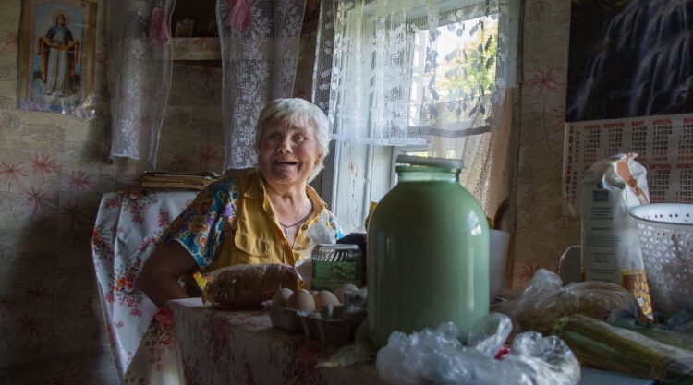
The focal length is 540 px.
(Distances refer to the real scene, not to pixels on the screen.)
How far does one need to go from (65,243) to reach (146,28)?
1160mm

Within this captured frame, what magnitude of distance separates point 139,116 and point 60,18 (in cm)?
63

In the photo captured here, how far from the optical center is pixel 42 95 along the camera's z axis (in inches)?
104

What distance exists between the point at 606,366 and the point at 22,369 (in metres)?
2.81

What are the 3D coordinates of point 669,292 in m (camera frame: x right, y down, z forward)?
(0.43, 0.13, 0.71)

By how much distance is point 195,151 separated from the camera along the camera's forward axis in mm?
2994

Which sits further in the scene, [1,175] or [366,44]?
[1,175]

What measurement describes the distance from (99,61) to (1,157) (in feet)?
2.18

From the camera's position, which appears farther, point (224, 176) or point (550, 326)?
point (224, 176)

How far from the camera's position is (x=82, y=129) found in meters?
2.74

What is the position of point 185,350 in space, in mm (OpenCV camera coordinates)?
(-253, 248, 845)

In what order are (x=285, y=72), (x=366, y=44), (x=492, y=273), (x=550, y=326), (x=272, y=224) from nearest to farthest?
(x=550, y=326) < (x=492, y=273) < (x=272, y=224) < (x=366, y=44) < (x=285, y=72)

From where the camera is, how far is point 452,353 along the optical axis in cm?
46

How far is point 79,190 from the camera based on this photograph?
2.74m

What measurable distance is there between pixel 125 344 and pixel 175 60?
1.44m

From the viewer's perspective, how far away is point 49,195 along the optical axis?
106 inches

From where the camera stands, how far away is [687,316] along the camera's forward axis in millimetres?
660

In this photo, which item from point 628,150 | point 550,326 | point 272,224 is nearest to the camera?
point 550,326

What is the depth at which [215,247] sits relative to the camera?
157 cm

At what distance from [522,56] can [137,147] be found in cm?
191

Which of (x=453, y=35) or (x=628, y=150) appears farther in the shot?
(x=453, y=35)

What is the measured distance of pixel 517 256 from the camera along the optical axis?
5.38ft

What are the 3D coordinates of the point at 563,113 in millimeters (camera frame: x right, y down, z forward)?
(614, -225, 1523)
